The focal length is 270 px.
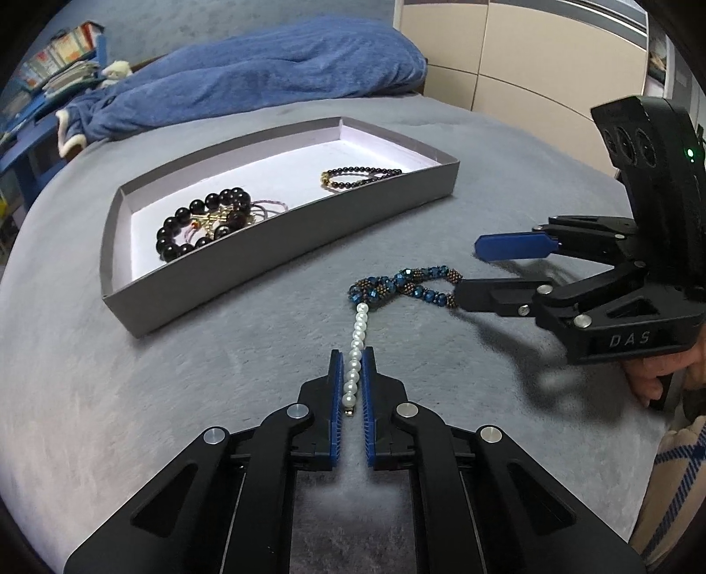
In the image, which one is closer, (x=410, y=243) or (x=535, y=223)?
(x=410, y=243)

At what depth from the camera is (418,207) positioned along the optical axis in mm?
222

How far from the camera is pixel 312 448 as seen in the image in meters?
0.07

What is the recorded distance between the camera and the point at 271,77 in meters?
0.66

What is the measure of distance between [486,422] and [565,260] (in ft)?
0.60

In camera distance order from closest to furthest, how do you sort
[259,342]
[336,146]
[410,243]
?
[259,342]
[410,243]
[336,146]

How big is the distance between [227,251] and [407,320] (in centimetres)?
10.0

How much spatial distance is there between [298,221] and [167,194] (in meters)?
0.20

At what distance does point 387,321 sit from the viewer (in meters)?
0.14

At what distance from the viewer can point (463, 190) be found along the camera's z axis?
0.845ft

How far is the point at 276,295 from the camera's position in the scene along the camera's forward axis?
0.483ft

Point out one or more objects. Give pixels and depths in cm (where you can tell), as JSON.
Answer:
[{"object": "thin dark bead bracelet", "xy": [362, 175]}, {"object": "shallow grey tray", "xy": [283, 247], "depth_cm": 15.3}, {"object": "big black bead bracelet", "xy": [199, 221]}, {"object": "looped blue bead bracelet", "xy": [397, 283]}, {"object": "blue blanket", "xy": [265, 80], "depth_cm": 65.7}]

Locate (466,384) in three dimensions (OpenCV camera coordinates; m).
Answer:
(0.053, 0.044, 0.114)

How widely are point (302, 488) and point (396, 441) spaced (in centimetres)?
4.6

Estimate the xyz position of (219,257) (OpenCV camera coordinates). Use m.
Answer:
(-0.068, -0.017, 0.126)

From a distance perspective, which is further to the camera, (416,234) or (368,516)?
(416,234)

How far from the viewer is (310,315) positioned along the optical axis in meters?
0.14

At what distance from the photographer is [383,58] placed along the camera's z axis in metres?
0.70
